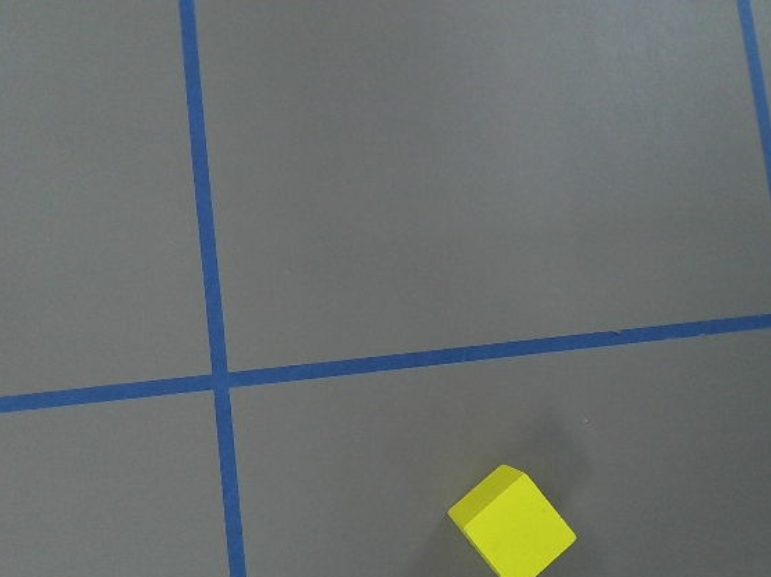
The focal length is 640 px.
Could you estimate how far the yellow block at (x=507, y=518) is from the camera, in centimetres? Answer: Maybe 37.5 centimetres.
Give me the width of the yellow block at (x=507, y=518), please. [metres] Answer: roughly 0.063 metres
